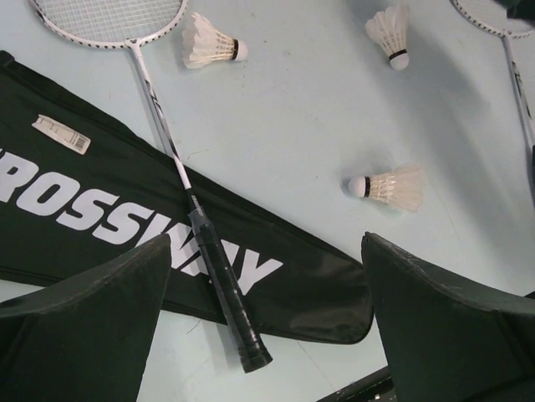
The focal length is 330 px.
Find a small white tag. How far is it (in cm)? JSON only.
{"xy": [53, 129], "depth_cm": 36.2}
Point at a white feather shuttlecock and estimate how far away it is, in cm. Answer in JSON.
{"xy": [206, 45], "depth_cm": 40.3}
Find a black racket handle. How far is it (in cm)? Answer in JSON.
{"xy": [255, 356], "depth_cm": 31.6}
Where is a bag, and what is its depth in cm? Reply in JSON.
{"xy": [88, 192], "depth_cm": 36.0}
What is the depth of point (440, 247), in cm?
42.4
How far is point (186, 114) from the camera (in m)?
0.415
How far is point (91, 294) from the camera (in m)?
0.083
